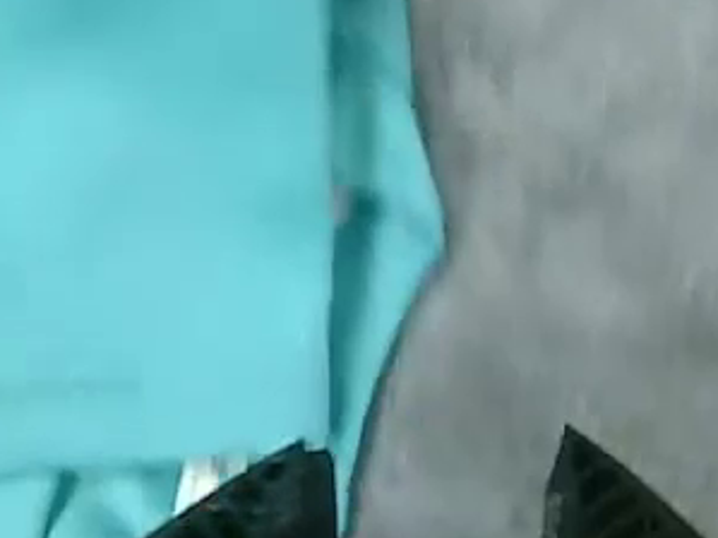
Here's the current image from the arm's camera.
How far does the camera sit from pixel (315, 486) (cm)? 12.8 centimetres
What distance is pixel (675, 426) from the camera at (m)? 0.168 metres
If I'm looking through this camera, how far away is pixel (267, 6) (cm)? 16.0 centimetres
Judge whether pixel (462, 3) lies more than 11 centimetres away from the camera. yep
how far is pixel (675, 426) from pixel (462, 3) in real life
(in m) 0.073 metres
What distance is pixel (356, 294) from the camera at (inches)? 6.5 inches
